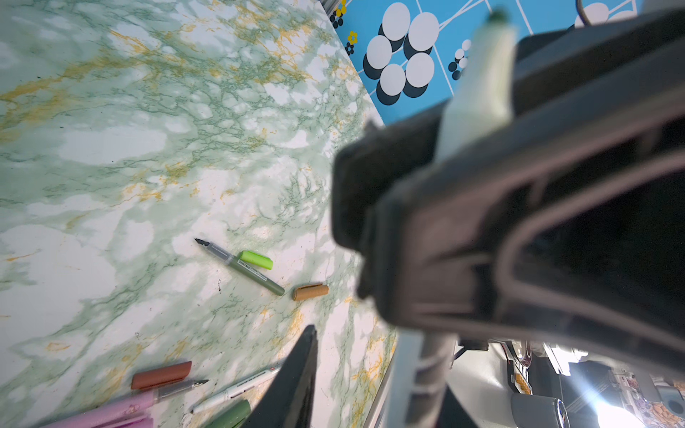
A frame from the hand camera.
To move the view from the white pen at (265, 375) over to the pink pen at (122, 409), should the frame pan right or left?
left
Someone who gets it right says the pink pen at (122, 409) is on which side of the gripper in the camera view, right or left?
left
Would the pink pen at (122, 409) need a longer hook than the light green cap at (260, 260) to pull it in to the camera?
no
